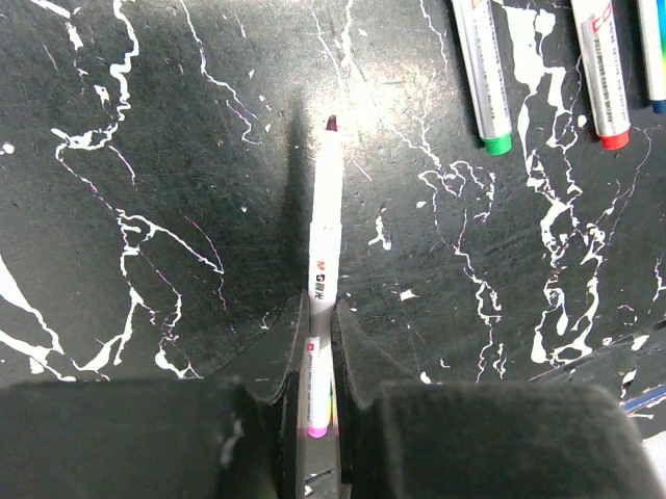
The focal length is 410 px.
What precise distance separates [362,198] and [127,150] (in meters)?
0.080

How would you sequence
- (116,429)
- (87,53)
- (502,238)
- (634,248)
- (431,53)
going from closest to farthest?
(116,429)
(87,53)
(431,53)
(502,238)
(634,248)

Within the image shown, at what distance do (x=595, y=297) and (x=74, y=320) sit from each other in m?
0.243

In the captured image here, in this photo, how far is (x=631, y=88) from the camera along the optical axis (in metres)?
0.158

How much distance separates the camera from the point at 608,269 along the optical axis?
0.205m

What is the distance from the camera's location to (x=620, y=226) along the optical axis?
192 millimetres

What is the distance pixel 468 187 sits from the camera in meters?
0.161

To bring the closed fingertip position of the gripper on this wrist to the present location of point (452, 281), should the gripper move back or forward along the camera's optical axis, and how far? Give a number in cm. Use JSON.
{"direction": "forward", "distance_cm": 3.3}

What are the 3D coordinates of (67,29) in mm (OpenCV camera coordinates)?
(-69, -59, 107)

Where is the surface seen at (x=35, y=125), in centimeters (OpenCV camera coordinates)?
(-8.3, -3.6, 11.5)

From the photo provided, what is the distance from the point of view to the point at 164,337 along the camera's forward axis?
6.30 inches

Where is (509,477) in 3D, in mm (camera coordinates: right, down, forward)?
(13, 16, 29)

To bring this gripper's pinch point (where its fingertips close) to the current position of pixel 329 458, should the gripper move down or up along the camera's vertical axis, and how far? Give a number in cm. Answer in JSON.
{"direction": "down", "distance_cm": 9.4}

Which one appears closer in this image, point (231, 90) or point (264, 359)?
point (264, 359)

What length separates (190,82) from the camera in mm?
120

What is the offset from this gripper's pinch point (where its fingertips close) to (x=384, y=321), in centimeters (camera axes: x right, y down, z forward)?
(2.8, 1.2, 3.5)

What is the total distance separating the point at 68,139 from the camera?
0.391ft

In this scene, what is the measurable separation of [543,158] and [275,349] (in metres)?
0.136

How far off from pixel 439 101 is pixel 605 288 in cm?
14.6

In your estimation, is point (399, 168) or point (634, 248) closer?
point (399, 168)

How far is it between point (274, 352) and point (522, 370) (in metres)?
0.188

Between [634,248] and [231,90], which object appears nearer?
[231,90]

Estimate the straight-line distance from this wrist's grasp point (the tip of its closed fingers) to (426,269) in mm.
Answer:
54

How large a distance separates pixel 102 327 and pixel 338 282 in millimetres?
92

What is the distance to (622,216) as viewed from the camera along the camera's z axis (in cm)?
19.0

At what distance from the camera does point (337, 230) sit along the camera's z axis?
0.411 feet

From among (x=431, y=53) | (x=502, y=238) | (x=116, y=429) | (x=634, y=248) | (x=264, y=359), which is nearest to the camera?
(x=116, y=429)
